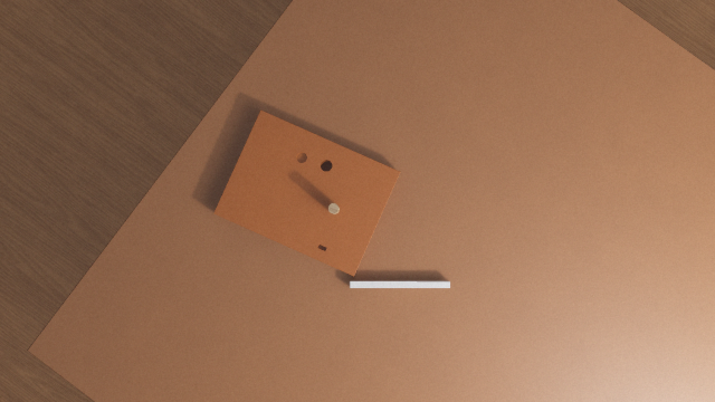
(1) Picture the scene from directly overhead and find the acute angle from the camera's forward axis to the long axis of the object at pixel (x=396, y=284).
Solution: ~87 degrees
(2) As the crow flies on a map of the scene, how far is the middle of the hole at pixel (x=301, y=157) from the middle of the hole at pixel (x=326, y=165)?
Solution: ~3.7 centimetres
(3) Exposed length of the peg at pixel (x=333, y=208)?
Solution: ~3.6 centimetres
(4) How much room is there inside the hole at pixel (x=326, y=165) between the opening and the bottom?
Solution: ~2.0 centimetres
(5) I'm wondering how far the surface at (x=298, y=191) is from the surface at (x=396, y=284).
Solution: ~19.1 centimetres
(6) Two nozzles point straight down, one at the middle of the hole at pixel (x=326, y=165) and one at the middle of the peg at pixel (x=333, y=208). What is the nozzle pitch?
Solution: ~6.3 centimetres
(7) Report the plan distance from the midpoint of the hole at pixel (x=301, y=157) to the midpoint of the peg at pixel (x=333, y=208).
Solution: ~8.7 centimetres
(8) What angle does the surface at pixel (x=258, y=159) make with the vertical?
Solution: ~90 degrees
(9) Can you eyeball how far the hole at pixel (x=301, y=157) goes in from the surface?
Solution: ~0.5 centimetres
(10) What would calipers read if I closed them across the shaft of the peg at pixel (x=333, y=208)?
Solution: ~1.4 centimetres
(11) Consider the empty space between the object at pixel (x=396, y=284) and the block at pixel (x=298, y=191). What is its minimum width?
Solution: ~0.8 centimetres
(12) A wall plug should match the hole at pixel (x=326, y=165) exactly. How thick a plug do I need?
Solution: ~1.7 centimetres
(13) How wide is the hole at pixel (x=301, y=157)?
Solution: ~1.5 centimetres
